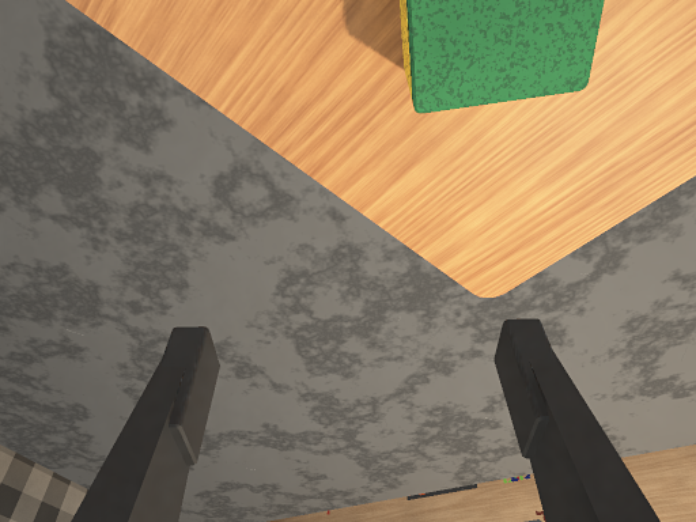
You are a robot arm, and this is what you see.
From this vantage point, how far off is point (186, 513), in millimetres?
Approximately 529 millimetres.
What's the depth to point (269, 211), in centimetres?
Approximately 25.3 centimetres.
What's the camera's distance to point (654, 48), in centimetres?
Approximately 19.9 centimetres.
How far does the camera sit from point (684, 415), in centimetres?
Approximately 40.4 centimetres.
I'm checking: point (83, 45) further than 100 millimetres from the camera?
Yep.
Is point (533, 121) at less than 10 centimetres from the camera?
Nope.
